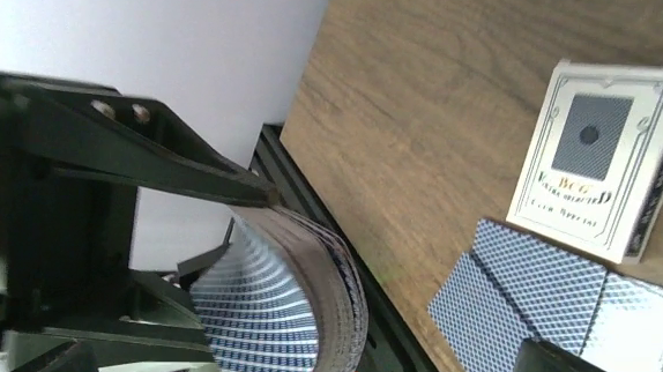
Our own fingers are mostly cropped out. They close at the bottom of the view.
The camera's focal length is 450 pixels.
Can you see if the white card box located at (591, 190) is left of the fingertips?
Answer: Nope
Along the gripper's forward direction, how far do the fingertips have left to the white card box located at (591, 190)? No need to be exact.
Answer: Something like 13 cm.
